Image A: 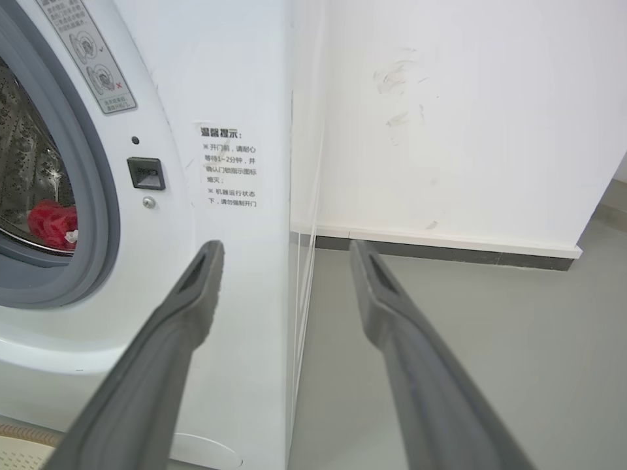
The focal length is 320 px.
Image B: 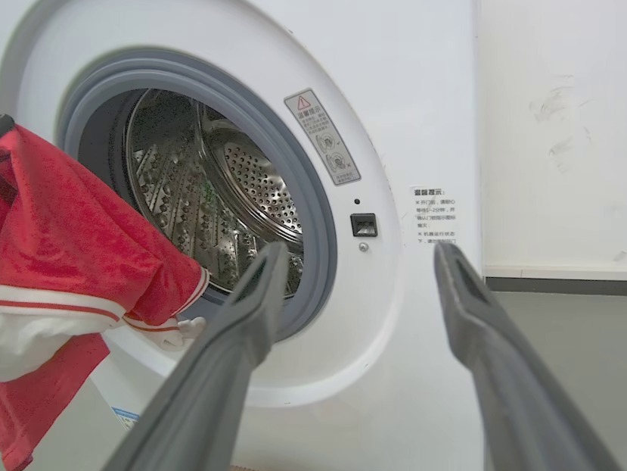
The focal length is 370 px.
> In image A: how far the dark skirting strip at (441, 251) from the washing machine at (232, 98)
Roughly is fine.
approximately 34 inches
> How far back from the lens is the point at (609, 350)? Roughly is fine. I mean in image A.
approximately 28 inches
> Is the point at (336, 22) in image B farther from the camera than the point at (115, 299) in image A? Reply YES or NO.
NO
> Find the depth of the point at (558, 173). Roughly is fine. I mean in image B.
approximately 30 inches
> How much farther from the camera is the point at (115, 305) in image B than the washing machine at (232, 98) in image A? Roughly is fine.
6 inches
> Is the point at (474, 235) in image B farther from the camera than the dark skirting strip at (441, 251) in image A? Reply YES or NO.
NO
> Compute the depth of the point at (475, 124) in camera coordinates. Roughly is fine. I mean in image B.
approximately 9 inches
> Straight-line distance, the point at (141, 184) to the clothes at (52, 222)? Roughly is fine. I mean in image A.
approximately 11 inches
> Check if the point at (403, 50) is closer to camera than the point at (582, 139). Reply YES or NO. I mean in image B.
YES
